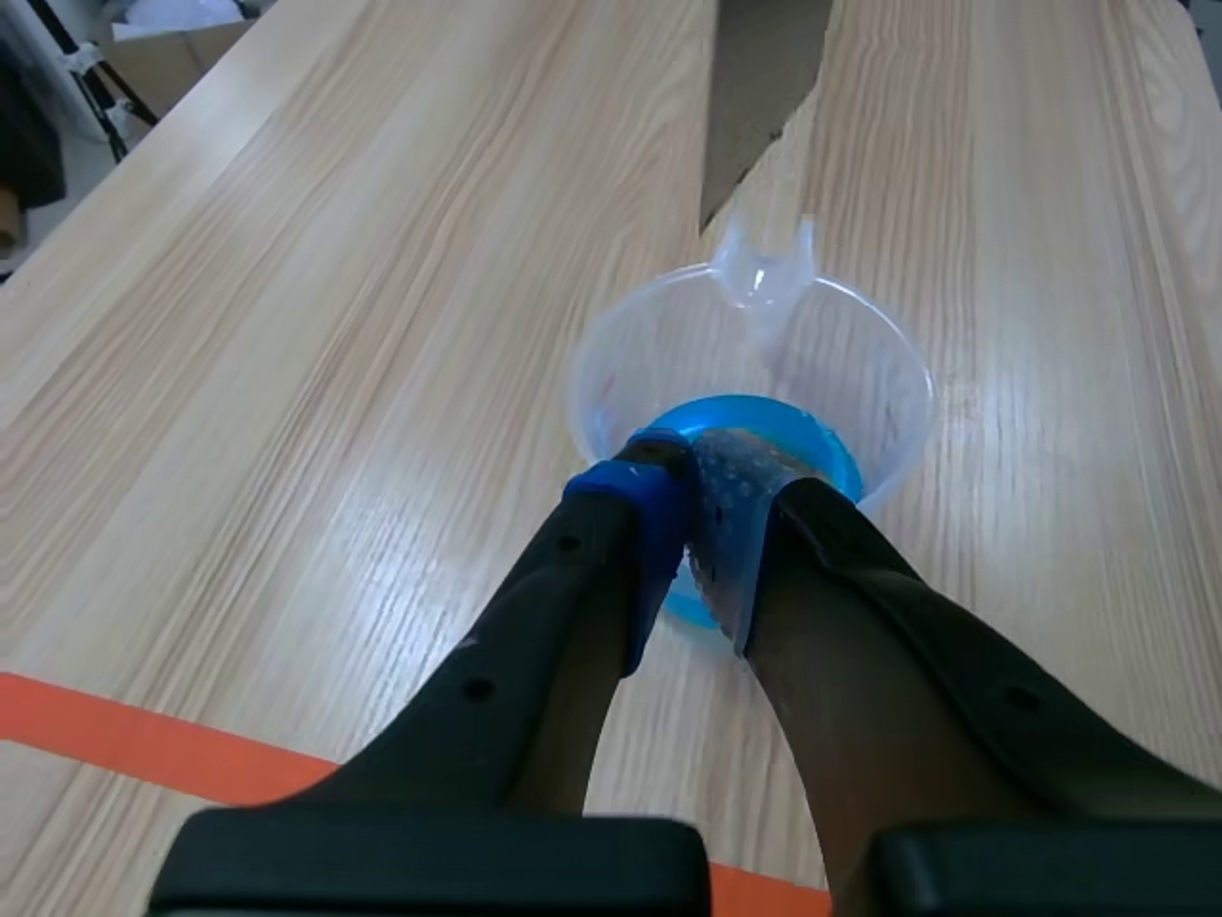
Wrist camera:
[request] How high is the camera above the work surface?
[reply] 236 millimetres
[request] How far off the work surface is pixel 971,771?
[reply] 169 millimetres
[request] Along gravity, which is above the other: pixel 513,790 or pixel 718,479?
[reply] Pixel 513,790
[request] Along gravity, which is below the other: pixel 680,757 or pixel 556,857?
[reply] Pixel 680,757
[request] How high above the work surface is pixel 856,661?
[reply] 157 millimetres
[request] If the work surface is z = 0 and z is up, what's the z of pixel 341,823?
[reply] 188 millimetres
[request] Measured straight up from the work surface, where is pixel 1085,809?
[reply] 176 millimetres
